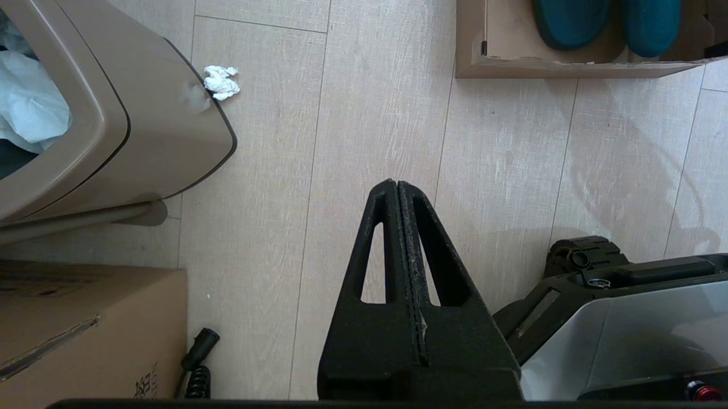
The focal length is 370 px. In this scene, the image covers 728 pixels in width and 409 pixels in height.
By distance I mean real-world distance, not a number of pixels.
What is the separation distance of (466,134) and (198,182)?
0.443 metres

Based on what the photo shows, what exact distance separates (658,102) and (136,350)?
876mm

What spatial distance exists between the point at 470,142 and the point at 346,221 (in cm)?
24.3

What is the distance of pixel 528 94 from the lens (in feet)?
1.976

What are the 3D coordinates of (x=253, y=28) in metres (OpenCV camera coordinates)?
(-0.172, -0.288, 0.581)

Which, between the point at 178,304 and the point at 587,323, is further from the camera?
the point at 178,304

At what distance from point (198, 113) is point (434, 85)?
35.9 cm

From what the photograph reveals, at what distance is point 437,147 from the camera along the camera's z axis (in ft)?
2.005

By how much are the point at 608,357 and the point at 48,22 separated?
1.860ft

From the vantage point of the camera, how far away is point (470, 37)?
20.59 inches

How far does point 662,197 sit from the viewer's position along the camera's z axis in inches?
24.63

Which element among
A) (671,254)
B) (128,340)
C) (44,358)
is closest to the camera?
(44,358)

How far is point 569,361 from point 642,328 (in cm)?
8.2

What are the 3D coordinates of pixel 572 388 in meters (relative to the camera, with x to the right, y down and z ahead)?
(0.217, 0.185, 0.380)

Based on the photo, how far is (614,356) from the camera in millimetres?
377

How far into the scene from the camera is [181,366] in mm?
618

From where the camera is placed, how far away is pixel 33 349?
1.071ft

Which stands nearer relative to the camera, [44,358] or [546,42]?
[44,358]

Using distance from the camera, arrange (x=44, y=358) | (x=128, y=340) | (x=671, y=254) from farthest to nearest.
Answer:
(x=671, y=254)
(x=128, y=340)
(x=44, y=358)

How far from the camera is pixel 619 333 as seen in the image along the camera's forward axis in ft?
1.225

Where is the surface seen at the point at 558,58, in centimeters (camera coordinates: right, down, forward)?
(31.3, -24.5, 58.9)

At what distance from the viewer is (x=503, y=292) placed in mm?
642

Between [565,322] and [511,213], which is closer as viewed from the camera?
[565,322]
